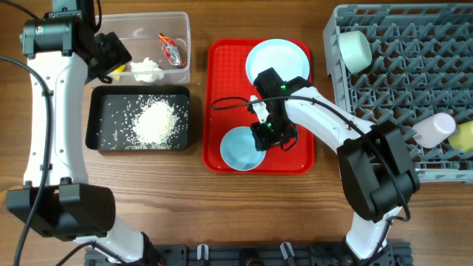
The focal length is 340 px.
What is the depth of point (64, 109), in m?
0.44
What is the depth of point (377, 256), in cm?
67.3
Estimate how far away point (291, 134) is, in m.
0.82
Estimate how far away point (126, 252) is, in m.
0.62
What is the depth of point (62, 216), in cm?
45.8
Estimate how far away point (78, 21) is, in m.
0.48
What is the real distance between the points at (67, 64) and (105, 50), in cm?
21.0
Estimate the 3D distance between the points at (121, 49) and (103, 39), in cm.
3.8
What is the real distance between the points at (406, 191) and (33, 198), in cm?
51.7
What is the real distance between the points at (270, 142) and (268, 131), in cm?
2.6
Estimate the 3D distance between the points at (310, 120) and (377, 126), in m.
0.12
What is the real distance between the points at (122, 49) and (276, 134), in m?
0.38
